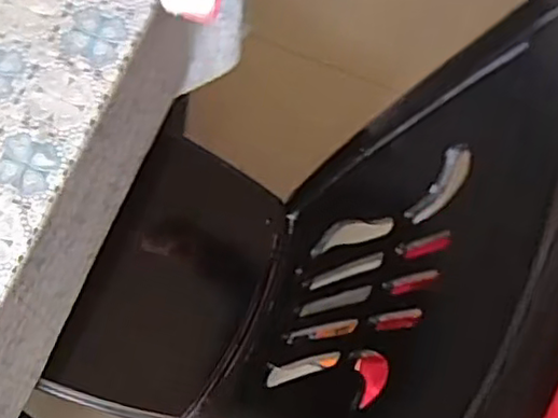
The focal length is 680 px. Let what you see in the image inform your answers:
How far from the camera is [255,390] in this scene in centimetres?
81.2

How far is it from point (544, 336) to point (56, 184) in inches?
16.42

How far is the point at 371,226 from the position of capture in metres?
0.75

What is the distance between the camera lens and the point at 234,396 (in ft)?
2.81

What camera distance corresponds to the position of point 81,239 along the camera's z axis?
769mm

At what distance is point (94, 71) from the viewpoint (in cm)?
67.2

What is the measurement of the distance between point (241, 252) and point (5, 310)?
1.07m

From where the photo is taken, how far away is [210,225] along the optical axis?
1632 mm

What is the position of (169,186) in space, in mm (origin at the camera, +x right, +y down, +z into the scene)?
(-255, -50, 1577)

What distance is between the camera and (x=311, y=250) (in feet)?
2.90

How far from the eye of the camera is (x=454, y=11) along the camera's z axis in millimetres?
1481

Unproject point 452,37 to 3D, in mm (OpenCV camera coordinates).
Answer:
(327, -334, 1513)

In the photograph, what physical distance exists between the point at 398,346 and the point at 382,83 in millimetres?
1068

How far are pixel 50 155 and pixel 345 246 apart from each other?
13.38 inches

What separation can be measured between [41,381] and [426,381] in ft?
1.80

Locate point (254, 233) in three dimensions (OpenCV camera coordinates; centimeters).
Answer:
(-6.4, 6.0, 165.8)

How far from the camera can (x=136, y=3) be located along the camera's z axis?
70.4cm

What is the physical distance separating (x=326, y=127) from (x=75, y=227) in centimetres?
93.6
